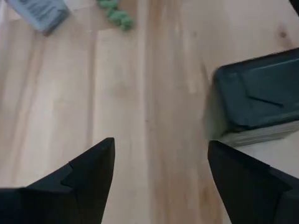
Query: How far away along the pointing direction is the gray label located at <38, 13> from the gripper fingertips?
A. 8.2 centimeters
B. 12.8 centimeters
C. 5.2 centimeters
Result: B
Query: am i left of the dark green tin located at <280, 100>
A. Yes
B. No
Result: A
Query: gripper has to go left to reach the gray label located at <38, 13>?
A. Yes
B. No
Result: A
